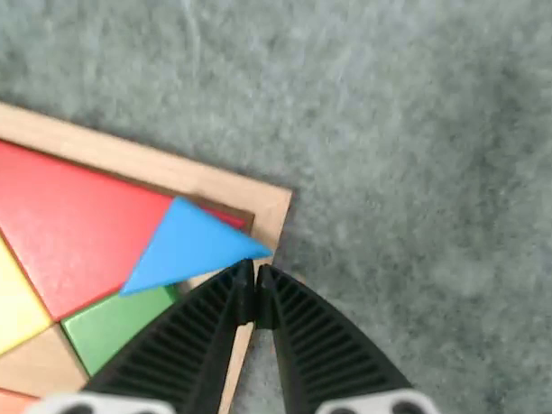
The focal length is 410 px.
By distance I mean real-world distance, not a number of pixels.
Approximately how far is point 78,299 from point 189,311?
0.167 ft

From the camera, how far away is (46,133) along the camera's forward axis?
128mm

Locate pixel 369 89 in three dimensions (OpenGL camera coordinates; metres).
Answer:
(0.033, 0.042, -0.146)

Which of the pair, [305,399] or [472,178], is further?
[472,178]

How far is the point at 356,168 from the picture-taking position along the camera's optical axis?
14.7cm

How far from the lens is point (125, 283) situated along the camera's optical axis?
4.79 inches

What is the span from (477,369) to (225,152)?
0.122m

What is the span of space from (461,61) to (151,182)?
117mm

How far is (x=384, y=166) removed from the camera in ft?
0.485

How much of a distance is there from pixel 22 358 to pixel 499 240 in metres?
0.170

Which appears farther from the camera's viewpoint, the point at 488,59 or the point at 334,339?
the point at 488,59

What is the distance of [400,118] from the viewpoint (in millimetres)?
147

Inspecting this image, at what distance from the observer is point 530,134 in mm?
152

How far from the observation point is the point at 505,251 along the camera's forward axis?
0.153 metres

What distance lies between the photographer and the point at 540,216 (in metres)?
0.153

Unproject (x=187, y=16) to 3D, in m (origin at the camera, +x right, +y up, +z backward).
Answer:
(-0.030, 0.064, -0.139)

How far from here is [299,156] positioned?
145mm

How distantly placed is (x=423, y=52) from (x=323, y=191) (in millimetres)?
61

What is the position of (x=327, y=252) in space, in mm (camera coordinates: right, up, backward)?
(19, -16, -147)

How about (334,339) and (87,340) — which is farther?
(87,340)

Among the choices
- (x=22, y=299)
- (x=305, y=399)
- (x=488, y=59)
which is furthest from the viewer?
(x=488, y=59)

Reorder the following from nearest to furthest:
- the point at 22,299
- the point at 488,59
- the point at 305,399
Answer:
the point at 305,399, the point at 22,299, the point at 488,59

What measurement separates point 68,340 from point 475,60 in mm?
171
